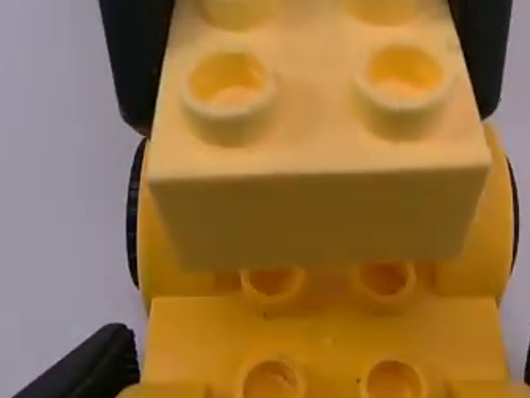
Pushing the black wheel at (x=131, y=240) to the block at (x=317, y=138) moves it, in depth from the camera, closer
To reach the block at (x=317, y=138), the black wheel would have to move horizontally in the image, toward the right.
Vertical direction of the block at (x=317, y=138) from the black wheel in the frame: up
